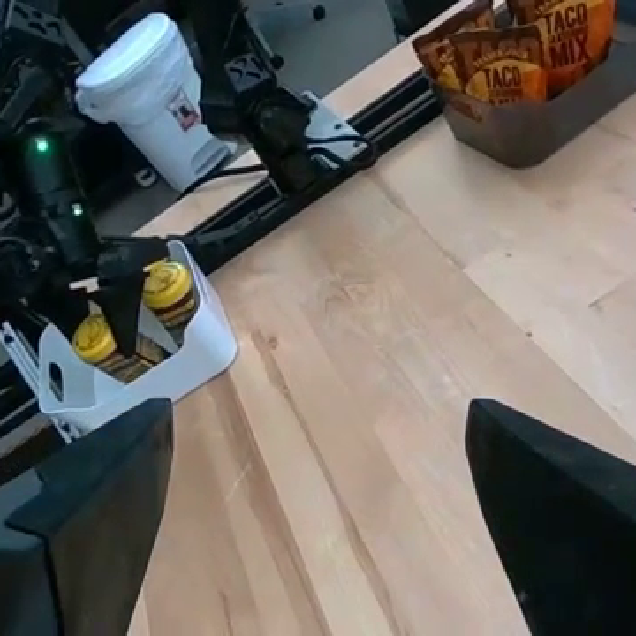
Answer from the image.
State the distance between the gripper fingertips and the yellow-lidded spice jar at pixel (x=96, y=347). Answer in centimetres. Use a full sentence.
From the end effector fingertips to the yellow-lidded spice jar at pixel (x=96, y=347) it is 43.9 centimetres.

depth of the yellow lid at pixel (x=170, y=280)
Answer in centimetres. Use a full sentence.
From the viewpoint of this photo, the yellow lid at pixel (x=170, y=280) is 53.3 centimetres away.

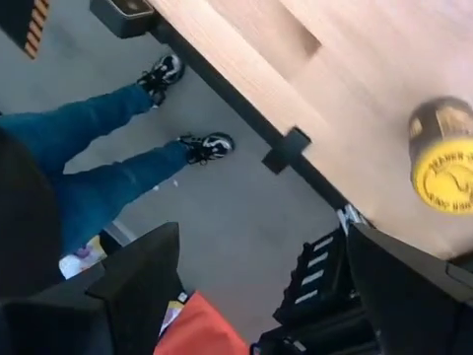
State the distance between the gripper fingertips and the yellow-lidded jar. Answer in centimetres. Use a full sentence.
From the end effector fingertips to the yellow-lidded jar it is 15.2 centimetres.

